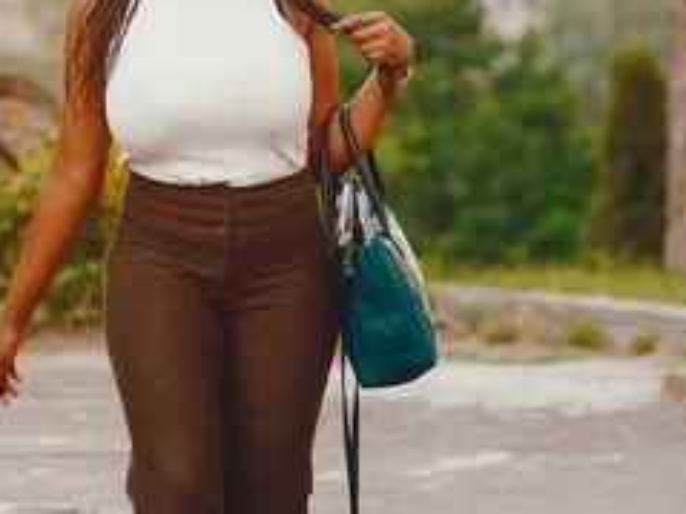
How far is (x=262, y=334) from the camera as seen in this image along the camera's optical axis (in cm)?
466

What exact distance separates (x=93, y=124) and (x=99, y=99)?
62mm

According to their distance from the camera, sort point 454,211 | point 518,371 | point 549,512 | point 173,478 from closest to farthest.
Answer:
1. point 173,478
2. point 549,512
3. point 518,371
4. point 454,211

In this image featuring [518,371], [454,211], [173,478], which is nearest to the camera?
[173,478]

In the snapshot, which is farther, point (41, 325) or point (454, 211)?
point (454, 211)

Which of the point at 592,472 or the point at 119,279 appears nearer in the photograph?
the point at 119,279

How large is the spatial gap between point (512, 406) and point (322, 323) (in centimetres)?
679

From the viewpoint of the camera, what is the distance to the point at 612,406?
451 inches

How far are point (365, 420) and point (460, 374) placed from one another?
213 cm

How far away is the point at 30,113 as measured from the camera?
14.9 meters

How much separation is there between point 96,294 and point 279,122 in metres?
9.41

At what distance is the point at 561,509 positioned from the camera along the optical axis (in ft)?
27.9

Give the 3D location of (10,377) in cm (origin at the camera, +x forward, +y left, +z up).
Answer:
(501, 63, -23)

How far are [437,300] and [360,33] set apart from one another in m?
11.1

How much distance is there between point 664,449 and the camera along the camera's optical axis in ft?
32.8

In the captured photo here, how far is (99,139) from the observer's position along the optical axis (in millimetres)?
4878

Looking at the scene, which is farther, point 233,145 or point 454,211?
point 454,211

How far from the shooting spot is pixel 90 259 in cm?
1419

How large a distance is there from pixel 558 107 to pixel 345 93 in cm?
588

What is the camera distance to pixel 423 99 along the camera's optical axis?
3190cm

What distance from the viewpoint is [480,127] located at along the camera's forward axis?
3105cm

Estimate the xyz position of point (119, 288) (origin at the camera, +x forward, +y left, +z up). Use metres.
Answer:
(4.68, 0.40, -0.06)

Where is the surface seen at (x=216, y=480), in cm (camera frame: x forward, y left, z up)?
(465, 22, -39)
